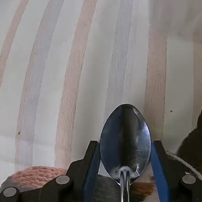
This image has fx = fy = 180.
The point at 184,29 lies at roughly 0.139 m from the camera.
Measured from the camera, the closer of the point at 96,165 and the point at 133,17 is the point at 96,165.
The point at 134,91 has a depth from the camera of 0.136 m.
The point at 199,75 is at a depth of 0.134 m.
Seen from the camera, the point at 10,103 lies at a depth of 0.147 m.
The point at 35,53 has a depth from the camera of 0.153 m.
